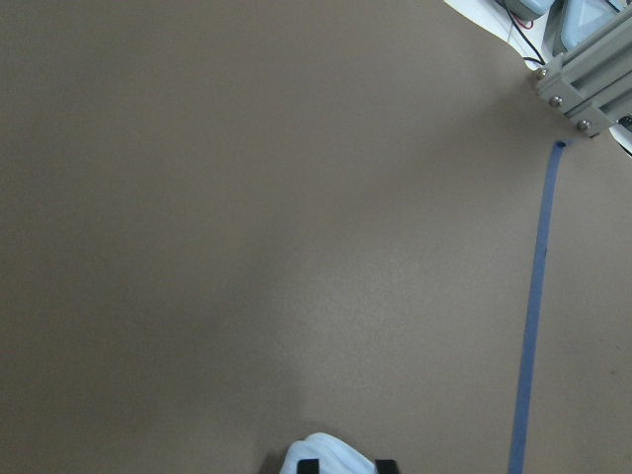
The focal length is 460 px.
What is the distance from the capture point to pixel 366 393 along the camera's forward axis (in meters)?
0.215

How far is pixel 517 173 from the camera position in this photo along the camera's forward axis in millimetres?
329

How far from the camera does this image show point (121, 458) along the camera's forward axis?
0.165m

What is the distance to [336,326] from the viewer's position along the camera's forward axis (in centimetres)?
22.1

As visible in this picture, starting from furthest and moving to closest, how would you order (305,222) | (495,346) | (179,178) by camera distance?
(495,346) → (305,222) → (179,178)

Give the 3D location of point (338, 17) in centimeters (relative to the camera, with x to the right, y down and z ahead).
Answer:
(1.4, -14.8, 30.5)

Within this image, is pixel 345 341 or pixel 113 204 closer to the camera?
pixel 113 204

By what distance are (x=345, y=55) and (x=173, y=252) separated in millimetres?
175

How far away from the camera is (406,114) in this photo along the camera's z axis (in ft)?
0.986

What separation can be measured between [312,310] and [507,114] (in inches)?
9.31

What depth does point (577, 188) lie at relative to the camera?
35.6 centimetres

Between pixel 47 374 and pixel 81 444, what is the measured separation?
1.08 inches

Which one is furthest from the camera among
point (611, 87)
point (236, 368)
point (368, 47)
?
point (611, 87)

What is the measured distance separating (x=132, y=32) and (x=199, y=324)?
152 mm

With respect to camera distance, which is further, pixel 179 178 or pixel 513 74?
pixel 513 74

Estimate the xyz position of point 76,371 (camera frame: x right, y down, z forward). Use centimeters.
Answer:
(-8.8, 4.8, 16.8)

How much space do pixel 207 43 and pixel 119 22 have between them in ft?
0.145

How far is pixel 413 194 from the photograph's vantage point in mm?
277

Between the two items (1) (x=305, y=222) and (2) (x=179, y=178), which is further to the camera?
(1) (x=305, y=222)

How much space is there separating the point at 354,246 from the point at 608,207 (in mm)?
248

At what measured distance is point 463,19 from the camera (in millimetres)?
372

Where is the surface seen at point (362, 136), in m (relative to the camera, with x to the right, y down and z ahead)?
(0.028, -0.062, 0.276)

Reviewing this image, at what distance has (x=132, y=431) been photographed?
16.9 centimetres
